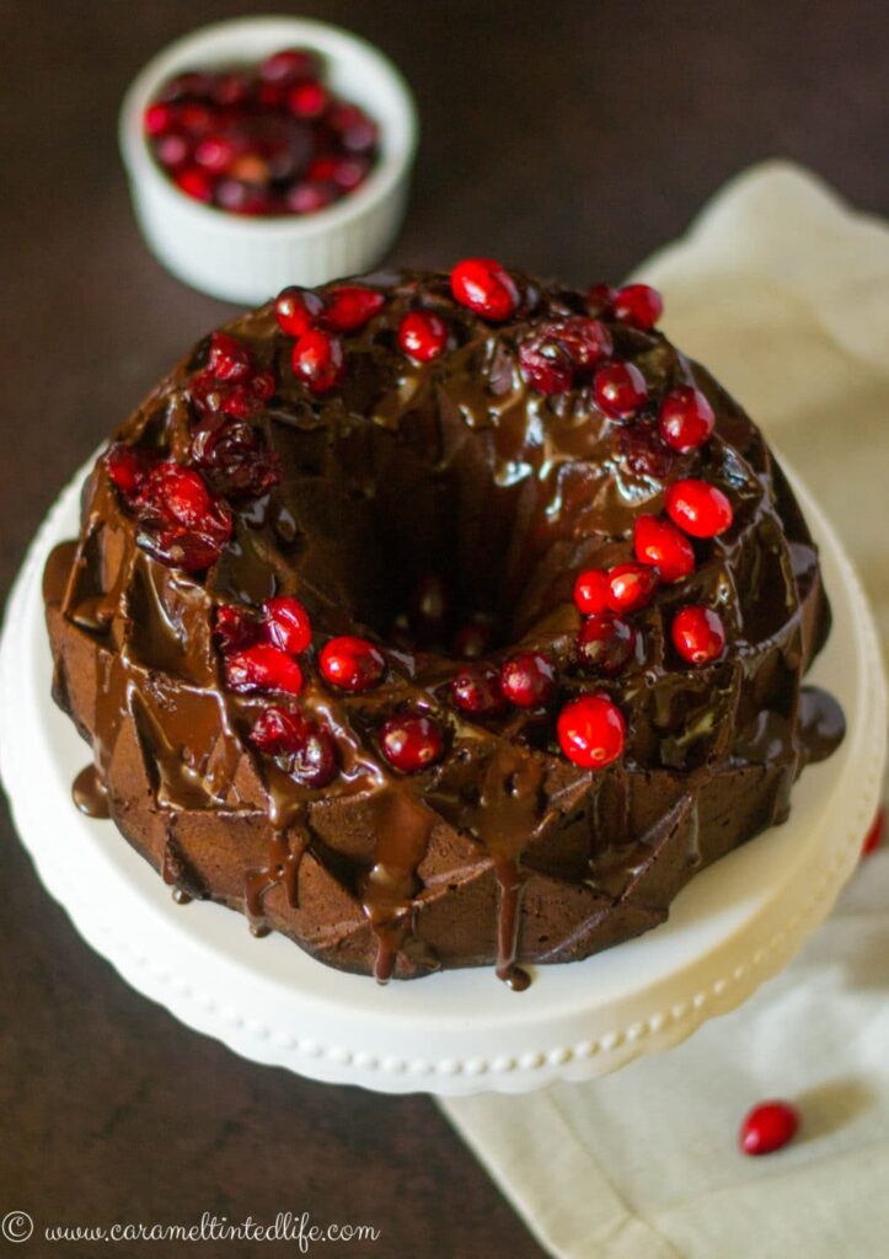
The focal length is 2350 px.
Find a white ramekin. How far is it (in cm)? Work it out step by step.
Pixel: (276, 240)
Endpoints: (170, 269), (384, 58)
Size in pixels = √((384 − 170)² + (269 − 58)²) = 301 px
Actual size ≈ 10.5 cm
Distance = focal length × actual size / size in pixels = 2350 × 10.5 / 301 = 82.0 cm
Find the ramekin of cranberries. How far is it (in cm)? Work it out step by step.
Pixel: (268, 154)
Endpoints: (133, 181), (414, 126)
Size in pixels = √((414 − 133)² + (181 − 126)²) = 286 px
Actual size ≈ 10.0 cm
Distance = focal length × actual size / size in pixels = 2350 × 10.0 / 286 = 82.2 cm
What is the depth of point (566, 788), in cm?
58.2
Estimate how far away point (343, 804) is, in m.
0.578
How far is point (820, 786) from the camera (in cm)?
63.5
